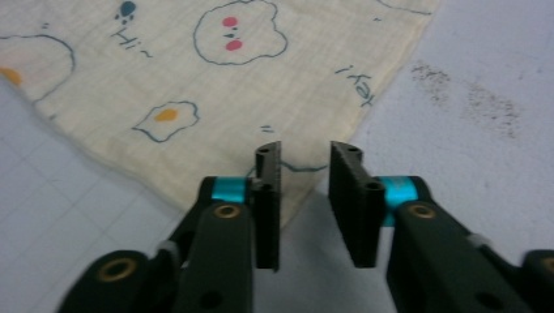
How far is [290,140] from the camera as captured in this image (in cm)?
12.5

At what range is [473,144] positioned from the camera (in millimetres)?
119

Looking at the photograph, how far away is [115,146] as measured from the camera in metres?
0.130

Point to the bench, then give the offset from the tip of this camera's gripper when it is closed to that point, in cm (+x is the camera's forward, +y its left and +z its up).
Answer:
(484,78), offset (2.3, -9.1, 4.4)

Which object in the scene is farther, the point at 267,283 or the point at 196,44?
the point at 196,44

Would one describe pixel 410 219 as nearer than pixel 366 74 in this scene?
Yes

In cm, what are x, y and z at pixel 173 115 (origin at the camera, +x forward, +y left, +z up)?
(13.6, 5.0, 1.9)

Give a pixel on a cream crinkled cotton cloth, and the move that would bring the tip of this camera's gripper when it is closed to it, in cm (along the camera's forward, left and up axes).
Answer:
[216, 85], offset (3.1, 3.9, 4.2)

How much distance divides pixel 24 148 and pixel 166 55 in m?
0.082

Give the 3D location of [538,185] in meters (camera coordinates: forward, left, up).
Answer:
(0.109, -0.101, -0.012)

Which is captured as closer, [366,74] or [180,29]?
[366,74]

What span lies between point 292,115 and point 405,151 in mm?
52

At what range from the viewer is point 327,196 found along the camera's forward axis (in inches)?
4.42

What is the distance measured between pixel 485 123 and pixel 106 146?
0.559 ft

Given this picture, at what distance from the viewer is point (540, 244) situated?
0.099 meters

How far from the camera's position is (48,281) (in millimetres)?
104

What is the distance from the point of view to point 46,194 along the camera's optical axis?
12.1cm

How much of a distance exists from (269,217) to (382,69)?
0.106 meters

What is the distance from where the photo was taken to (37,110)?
14.4cm
